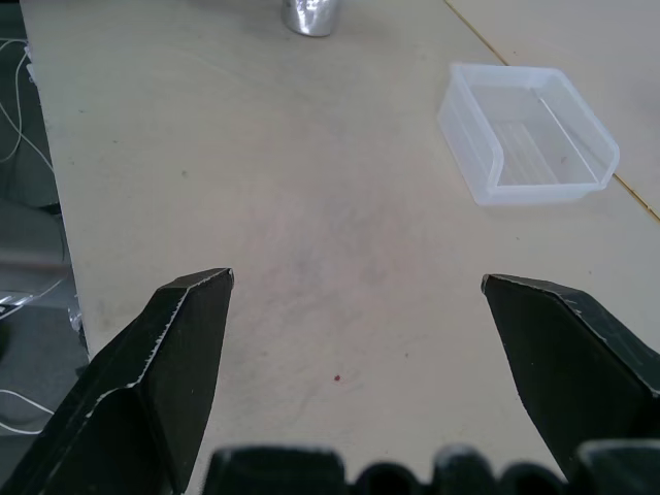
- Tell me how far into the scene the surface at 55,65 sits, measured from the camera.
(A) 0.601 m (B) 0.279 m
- (B) 0.279 m
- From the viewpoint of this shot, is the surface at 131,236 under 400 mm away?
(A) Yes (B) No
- (A) Yes
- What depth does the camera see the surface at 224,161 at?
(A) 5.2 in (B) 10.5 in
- (B) 10.5 in
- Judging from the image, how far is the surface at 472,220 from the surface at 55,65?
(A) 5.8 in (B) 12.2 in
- (B) 12.2 in
